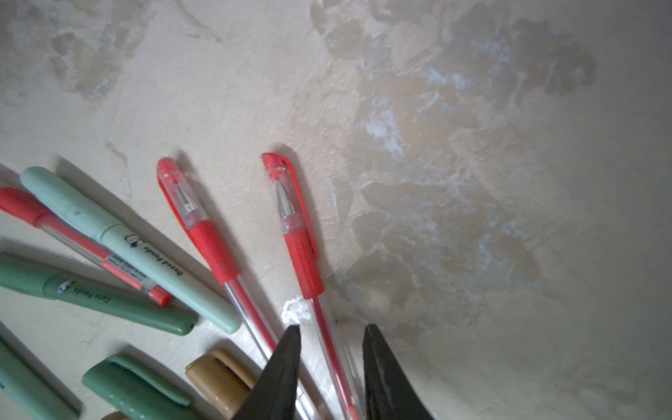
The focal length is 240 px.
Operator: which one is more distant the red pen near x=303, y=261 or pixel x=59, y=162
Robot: pixel x=59, y=162
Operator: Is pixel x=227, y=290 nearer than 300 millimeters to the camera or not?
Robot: yes
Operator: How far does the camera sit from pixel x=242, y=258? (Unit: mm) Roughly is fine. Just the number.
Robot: 121
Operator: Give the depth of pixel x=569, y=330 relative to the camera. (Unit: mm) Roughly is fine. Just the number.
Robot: 100
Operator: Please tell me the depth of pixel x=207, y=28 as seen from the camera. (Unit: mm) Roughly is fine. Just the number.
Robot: 124
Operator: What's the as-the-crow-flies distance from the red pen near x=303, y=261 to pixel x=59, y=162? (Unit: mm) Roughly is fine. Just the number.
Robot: 154
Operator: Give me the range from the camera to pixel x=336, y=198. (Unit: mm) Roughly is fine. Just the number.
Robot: 114
